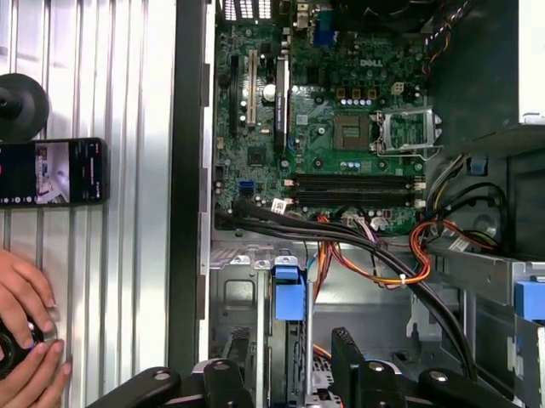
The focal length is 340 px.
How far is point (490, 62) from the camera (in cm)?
28.8
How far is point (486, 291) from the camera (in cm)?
27.8
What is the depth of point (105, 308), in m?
0.404
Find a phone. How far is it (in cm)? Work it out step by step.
Location: (48, 173)
Edge pixels: (52, 139), (54, 206)
Apparent size = √((54 − 52)² + (206 − 139)²) = 67 px
True size ≈ 7.8 cm
Depth = focal length × true size ÷ apparent size = 340 × 7.8 ÷ 67 = 39.6 cm
